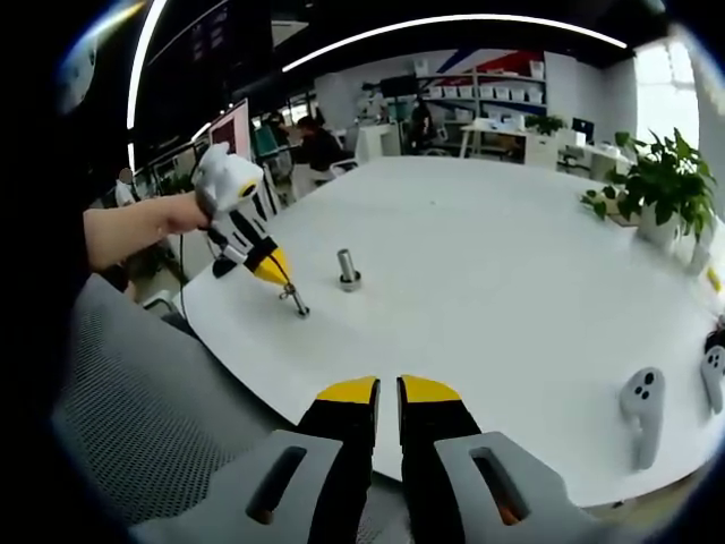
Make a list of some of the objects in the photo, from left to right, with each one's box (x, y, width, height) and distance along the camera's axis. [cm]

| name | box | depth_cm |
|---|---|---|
| white desk | [185, 158, 540, 349] | 35.8 |
| white storage bin | [413, 59, 16, 18] | 405.1 |
| white storage bin | [455, 109, 19, 13] | 441.0 |
| white storage bin | [458, 85, 16, 14] | 396.4 |
| white storage bin | [479, 85, 15, 15] | 373.0 |
| white storage bin | [494, 86, 16, 15] | 357.9 |
| green potted plant | [526, 116, 40, 20] | 221.2 |
| white storage bin | [528, 87, 15, 17] | 316.2 |

